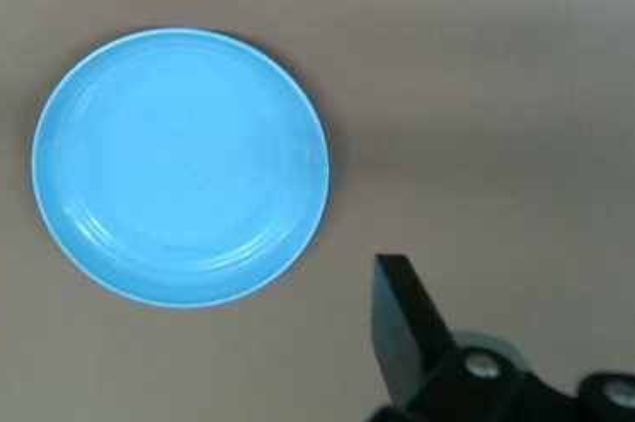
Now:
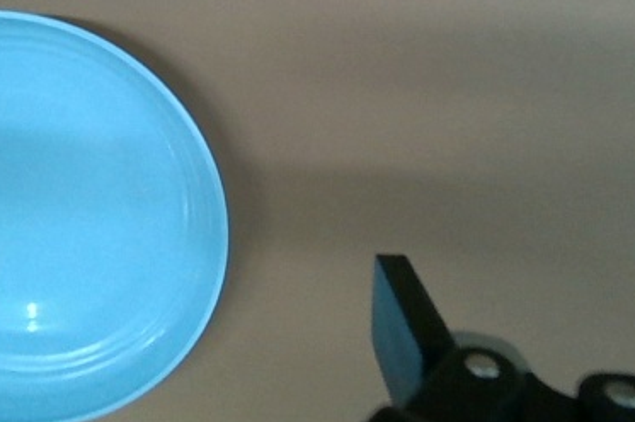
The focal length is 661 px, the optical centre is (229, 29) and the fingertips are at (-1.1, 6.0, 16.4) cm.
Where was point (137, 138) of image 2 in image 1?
[264, 109]
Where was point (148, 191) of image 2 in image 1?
[272, 144]
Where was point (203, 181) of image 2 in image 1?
[310, 135]
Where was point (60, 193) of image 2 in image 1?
[211, 147]
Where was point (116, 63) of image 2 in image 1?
[252, 60]
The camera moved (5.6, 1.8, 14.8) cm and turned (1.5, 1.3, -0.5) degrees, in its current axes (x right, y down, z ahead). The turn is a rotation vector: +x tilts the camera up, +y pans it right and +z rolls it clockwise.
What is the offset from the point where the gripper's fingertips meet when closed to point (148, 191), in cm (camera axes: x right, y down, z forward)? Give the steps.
Match in image 1: (272, 144)
Lens distortion: small
Corrected for the turn = (272, 144) rotated by (-1.5, -1.3, 0.5) degrees = (256, 162)
Disparity in x = 256 - 148 = 108 px
Pixels from centre = 256 - 229 = 27 px
Depth = (focal length · move right - pixels from centre · move ahead) / disparity = (661 · 5.6 - 27 · 14.8) / 108 = (3701.6 - 399.6) / 108 = 3302 / 108 = 30.6 cm
Right of the camera = (x - centre x) · depth / focal length = (148 - 229) · 30.6 / 661 = -3.7 cm
Down from the camera = (y - centre y) · depth / focal length = (191 - 29) · 30.6 / 661 = 7.5 cm
From the fingertips = (right, down, depth) - fingertips = (-3.7, 7.5, 30.6) - (-1.1, 6.0, 16.4) = (-2.6, 1.5, 14.2) cm
If I closed now, would that point be between the fingertips? no
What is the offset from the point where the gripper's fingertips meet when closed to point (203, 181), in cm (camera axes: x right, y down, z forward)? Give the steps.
Match in image 1: (310, 135)
Lens distortion: small
Corrected for the turn = (310, 135) rotated by (-1.5, -1.3, 0.5) degrees = (294, 153)
Disparity in x = 294 - 203 = 91 px
Pixels from centre = 294 - 229 = 65 px
Depth = (focal length · move right - pixels from centre · move ahead) / disparity = (661 · 5.6 - 65 · 14.8) / 91 = (3701.6 - 962) / 91 = 2739.6 / 91 = 30.1 cm
Right of the camera = (x - centre x) · depth / focal length = (203 - 229) · 30.1 / 661 = -1.2 cm
Down from the camera = (y - centre y) · depth / focal length = (181 - 29) · 30.1 / 661 = 6.9 cm
From the fingertips = (right, down, depth) - fingertips = (-1.2, 6.9, 30.1) - (-1.1, 6.0, 16.4) = (-0.1, 0.9, 13.7) cm
If I closed now, would that point be between the fingertips? no
